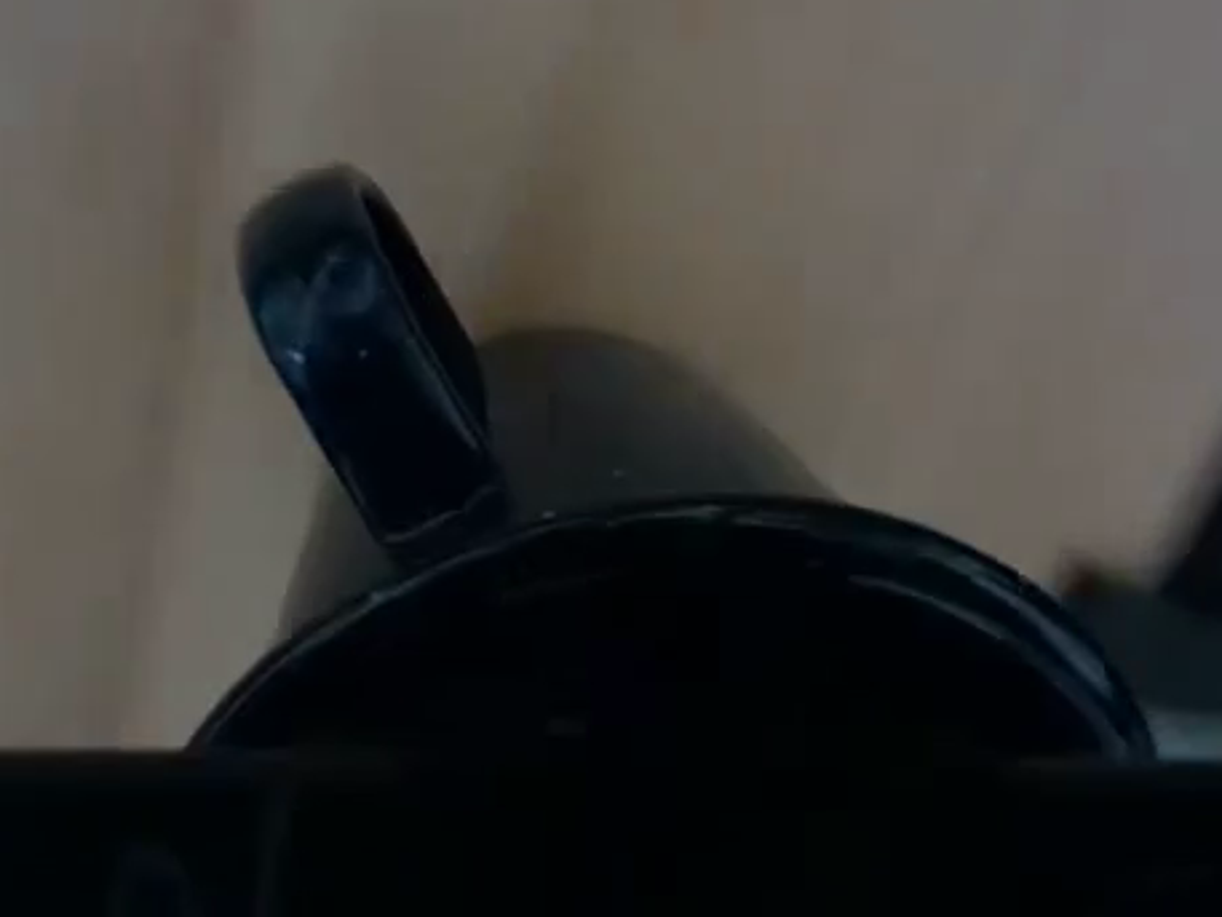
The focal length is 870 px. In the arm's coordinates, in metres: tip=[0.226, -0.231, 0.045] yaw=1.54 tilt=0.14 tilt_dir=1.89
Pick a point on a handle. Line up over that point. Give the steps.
Handle: pixel (373, 354)
Spot straight below the gripper: (523, 451)
Gap right in the image ≈ -0.025 m
Gap up in the image ≈ 0.036 m
Image right, in the arm's axes = (cos(yaw), sin(yaw)) = (cos(1.54), sin(1.54)) = (0.031, 1.000)
Image up, in the arm's axes = (-sin(yaw), cos(yaw)) = (-1.000, 0.031)
Move = gap right * image right + gap up * image up = -0.025 * (0.031, 1.000) + 0.036 * (-1.000, 0.031) = (-0.037, -0.024) m
Target = tip + move = (0.226, -0.231) + (-0.037, -0.024) = (0.189, -0.255) m
Distance to move = sqrt((-0.037)^2 + (-0.024)^2) = 0.044 m
Lined up to begin with (within 0.02 m)? 0.044 >= 0.02, so no
